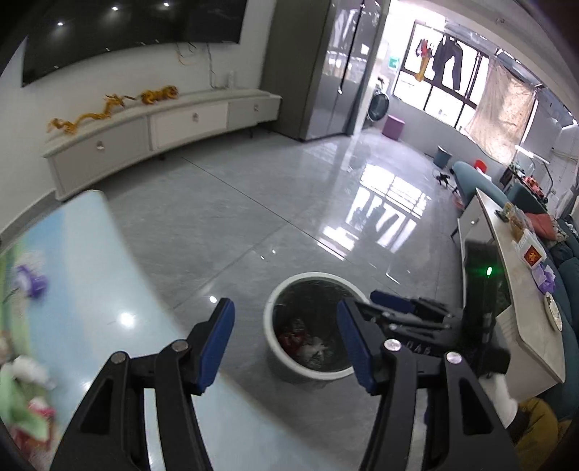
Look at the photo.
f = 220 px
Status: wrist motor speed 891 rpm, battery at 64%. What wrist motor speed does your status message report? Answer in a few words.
891 rpm
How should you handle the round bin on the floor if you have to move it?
Grip it by its rim and keep it upright so that the contents don't spill out.
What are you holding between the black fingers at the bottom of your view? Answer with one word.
Nothing
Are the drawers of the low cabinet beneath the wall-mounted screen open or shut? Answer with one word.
Shut
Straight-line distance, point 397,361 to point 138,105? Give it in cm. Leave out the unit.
154.1
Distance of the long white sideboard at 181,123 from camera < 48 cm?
No.
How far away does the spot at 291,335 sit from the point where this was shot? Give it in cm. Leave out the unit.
56.5
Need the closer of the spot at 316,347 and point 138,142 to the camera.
spot at 316,347
